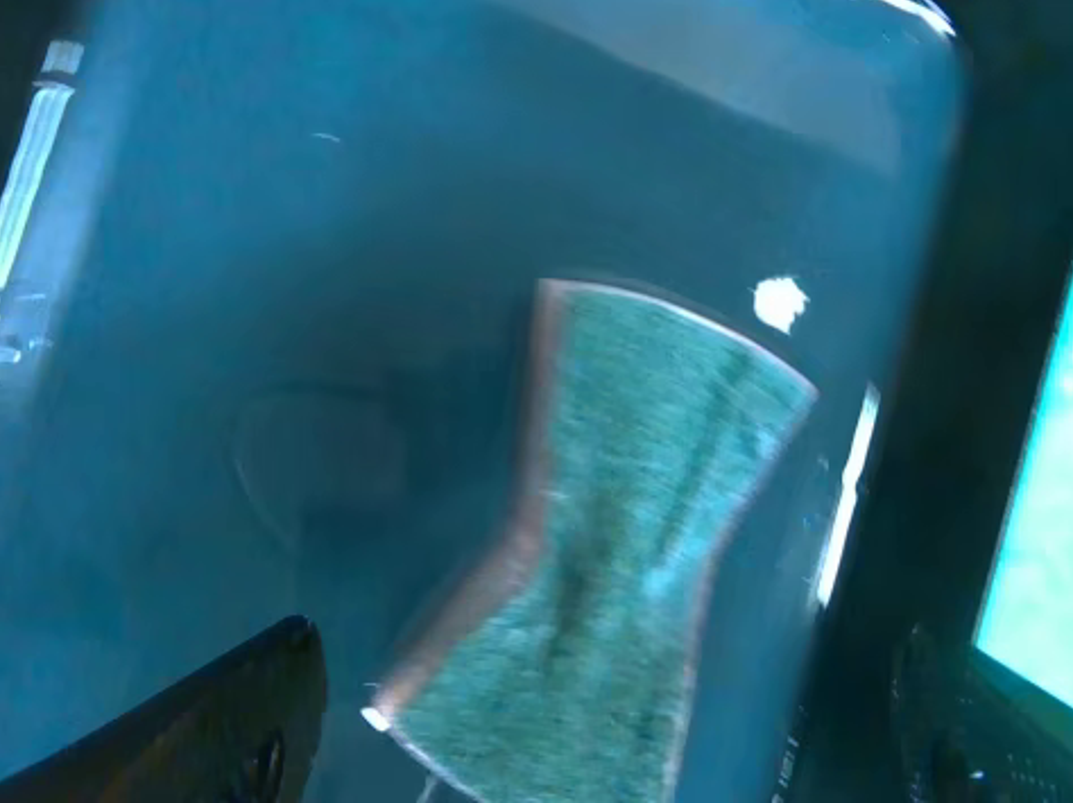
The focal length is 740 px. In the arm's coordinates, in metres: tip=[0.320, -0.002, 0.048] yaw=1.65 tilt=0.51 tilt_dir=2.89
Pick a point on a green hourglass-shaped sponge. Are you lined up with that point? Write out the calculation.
Green hourglass-shaped sponge: pixel (612, 532)
Where the gripper would land: (569, 588)
Offset right in the image ≈ 0.008 m
Offset up in the image ≈ 0.009 m
Image right, in the arm's axes = (cos(yaw), sin(yaw)) = (cos(1.65), sin(1.65)) = (-0.079, 0.997)
Image up, in the arm's axes = (-sin(yaw), cos(yaw)) = (-0.997, -0.079)
Move = offset right × image right + offset up × image up = 0.008 × (-0.079, 0.997) + 0.009 × (-0.997, -0.079) = (-0.010, 0.007) m
New position = tip + move = (0.320, -0.002) + (-0.010, 0.007) = (0.310, 0.005) m
Distance to move = √((-0.010)² + 0.007²) = 0.012 m
Lined up (within 0.02 m)? 0.012 < 0.02, so yes
